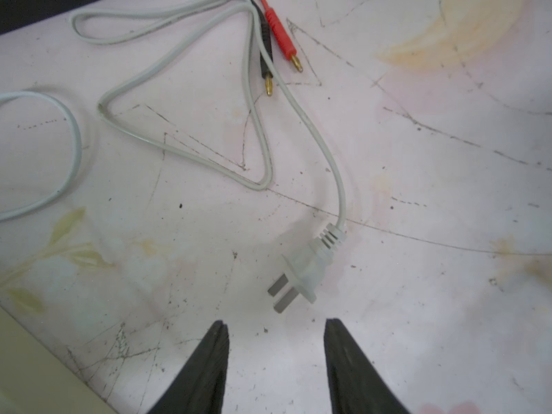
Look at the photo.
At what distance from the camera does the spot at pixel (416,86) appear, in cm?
14.9
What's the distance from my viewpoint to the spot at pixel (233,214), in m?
0.145
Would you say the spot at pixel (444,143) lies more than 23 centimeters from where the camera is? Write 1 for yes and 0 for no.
0
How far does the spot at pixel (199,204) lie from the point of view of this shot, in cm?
14.6
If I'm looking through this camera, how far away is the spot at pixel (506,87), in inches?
5.8
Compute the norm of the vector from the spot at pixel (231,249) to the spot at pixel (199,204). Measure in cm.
3.3
